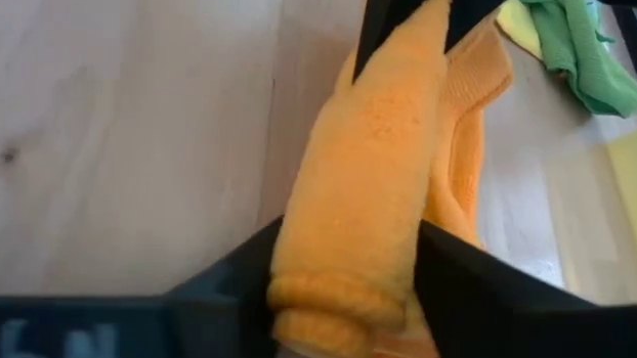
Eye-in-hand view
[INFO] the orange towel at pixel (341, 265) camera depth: 70 mm
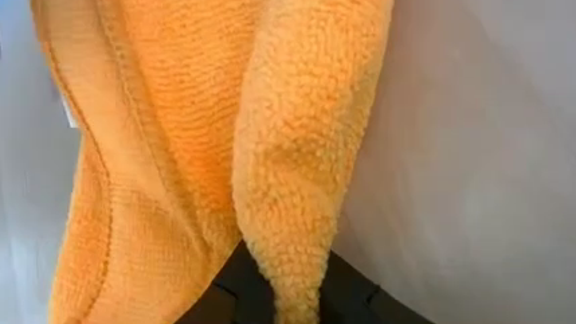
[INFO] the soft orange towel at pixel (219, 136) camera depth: 122 mm
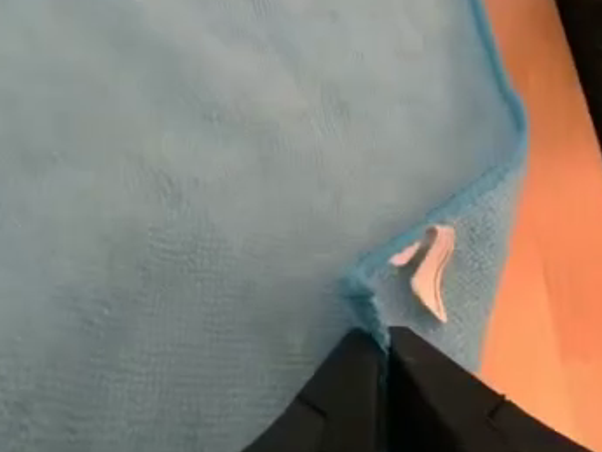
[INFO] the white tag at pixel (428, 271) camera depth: 149 mm
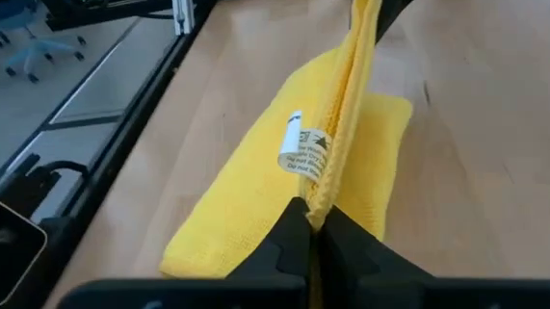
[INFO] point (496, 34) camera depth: 239 mm
